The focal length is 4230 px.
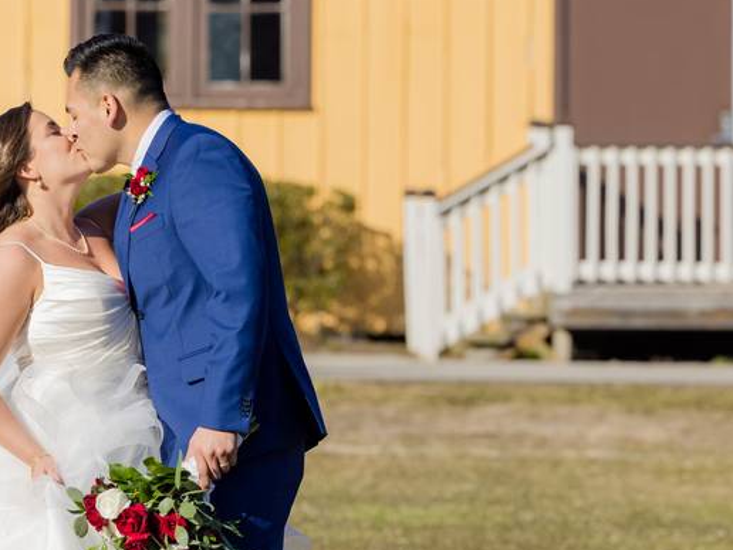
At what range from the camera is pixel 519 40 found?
29445 millimetres

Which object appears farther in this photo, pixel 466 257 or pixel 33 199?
pixel 466 257

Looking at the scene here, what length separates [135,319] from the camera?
10266mm

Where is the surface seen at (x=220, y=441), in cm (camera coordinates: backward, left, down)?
(-935, 32, 37)

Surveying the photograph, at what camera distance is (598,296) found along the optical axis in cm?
2707

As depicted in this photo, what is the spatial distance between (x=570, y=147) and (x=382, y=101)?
10.3 feet

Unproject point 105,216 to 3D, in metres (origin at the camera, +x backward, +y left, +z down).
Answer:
(-10.86, 0.67, -0.15)

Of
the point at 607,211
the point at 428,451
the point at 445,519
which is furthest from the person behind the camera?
the point at 607,211

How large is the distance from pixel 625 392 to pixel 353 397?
1.64 metres

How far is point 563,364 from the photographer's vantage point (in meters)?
27.1

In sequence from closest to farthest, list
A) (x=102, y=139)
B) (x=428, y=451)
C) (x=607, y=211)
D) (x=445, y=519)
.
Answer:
1. (x=102, y=139)
2. (x=445, y=519)
3. (x=428, y=451)
4. (x=607, y=211)

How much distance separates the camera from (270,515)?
9.68 metres

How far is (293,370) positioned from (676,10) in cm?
1978

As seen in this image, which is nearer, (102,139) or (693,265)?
(102,139)

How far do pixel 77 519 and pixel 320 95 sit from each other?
1997 cm

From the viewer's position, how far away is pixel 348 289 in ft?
96.2

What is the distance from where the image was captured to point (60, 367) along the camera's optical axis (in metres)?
10.1

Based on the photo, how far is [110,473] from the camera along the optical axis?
31.1 feet

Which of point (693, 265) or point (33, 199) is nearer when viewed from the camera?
point (33, 199)

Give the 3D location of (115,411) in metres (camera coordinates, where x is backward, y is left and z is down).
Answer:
(-9.94, 0.59, 0.32)

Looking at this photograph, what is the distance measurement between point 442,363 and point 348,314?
2468mm

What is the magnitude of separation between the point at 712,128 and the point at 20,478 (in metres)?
19.6

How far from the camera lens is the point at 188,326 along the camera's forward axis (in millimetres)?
9654
